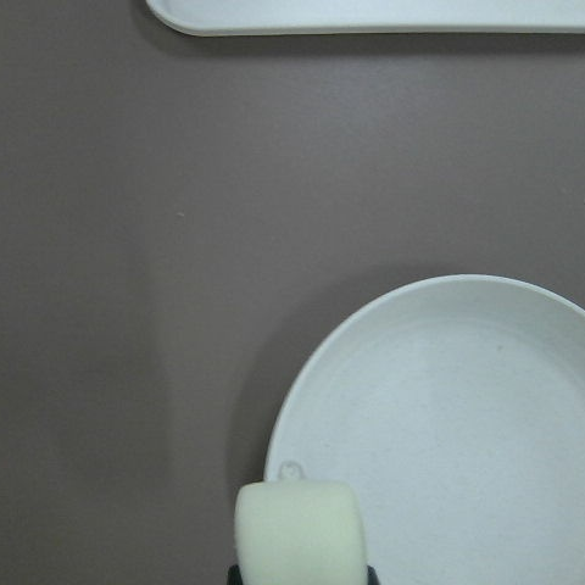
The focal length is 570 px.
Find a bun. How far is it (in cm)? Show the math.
Position in the image: (299, 531)
Edge pixels: (235, 532), (363, 532)
Size in pixels = 363 - 235 = 128 px
Real size ~ 2.9 cm
Depth = focal length * real size / size in pixels = 570 * 2.9 / 128 = 12.9 cm
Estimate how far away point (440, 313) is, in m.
0.278
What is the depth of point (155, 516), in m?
0.261
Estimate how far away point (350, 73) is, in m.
0.312
